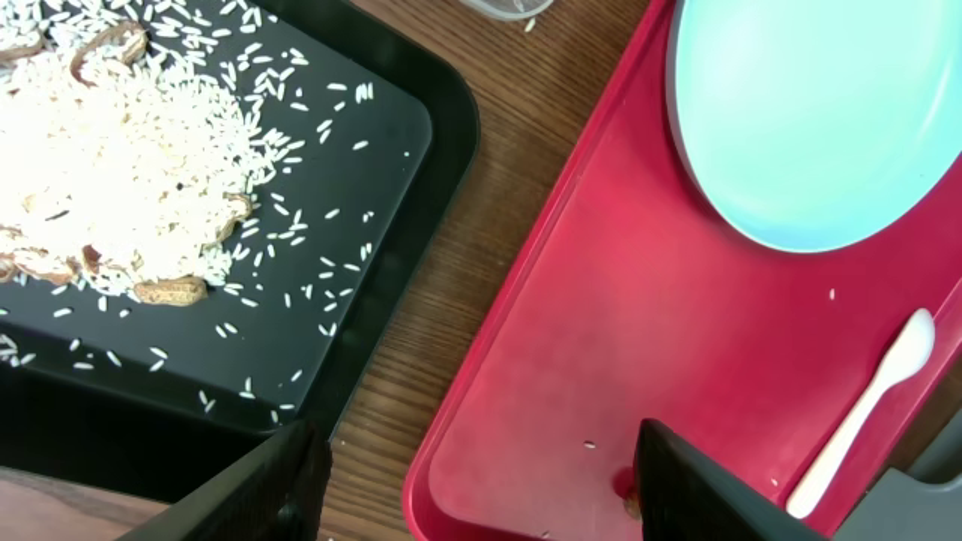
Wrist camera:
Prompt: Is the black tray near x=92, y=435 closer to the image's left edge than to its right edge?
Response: yes

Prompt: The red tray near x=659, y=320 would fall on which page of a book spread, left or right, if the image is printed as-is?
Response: right

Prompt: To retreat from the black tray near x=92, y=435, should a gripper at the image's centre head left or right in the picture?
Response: right

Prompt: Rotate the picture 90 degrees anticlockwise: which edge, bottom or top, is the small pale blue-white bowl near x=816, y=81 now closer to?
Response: top

